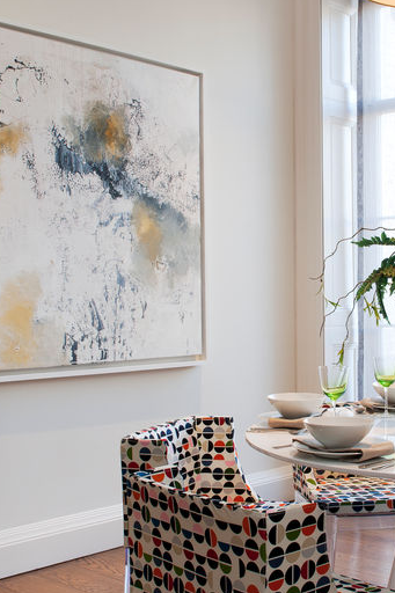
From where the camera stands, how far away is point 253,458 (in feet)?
15.4

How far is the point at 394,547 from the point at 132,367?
1393 mm

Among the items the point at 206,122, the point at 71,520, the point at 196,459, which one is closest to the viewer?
the point at 196,459

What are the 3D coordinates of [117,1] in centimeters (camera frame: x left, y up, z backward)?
(34, 128, -406)

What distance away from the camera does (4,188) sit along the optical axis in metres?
3.54

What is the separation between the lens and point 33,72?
367cm

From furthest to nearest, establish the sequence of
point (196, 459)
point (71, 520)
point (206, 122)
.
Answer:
point (206, 122) > point (71, 520) > point (196, 459)

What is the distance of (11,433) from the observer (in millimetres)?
3591

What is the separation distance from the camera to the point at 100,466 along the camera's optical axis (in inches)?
154

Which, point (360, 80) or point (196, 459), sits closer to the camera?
point (196, 459)

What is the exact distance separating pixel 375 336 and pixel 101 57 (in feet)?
7.23

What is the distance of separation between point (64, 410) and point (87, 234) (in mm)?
745

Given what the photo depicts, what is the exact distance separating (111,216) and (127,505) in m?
2.12

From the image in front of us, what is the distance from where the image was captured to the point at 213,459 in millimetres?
2529

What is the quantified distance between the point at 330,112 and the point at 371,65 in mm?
372

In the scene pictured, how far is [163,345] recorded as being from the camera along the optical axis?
411cm

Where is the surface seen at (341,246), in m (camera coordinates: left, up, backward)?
(-0.79, 0.28, -4.87)

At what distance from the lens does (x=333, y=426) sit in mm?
1935

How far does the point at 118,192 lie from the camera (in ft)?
13.0

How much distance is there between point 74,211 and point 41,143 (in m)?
0.30

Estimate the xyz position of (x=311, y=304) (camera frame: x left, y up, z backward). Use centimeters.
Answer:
(-63, -4, -487)

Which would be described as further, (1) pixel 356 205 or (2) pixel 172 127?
(1) pixel 356 205
